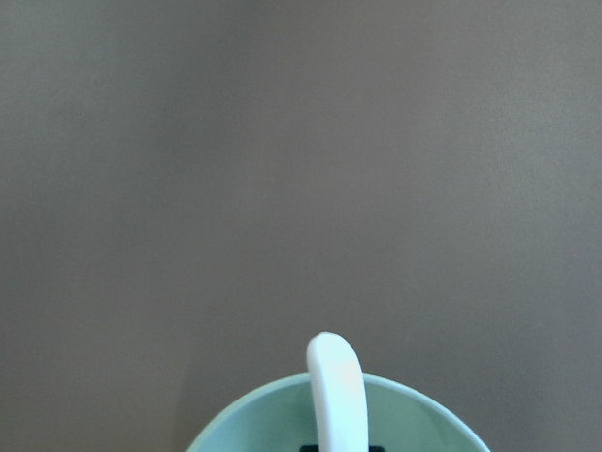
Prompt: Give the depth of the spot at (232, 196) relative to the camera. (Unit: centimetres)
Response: 27.4 centimetres

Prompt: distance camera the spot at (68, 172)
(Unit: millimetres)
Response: 295 millimetres

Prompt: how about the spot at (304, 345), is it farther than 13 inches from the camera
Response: no

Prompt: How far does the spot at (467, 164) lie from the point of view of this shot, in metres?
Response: 0.260 metres

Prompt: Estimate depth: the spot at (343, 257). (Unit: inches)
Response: 9.9 inches

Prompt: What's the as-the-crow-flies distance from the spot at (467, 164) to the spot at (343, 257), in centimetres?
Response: 9.0 centimetres

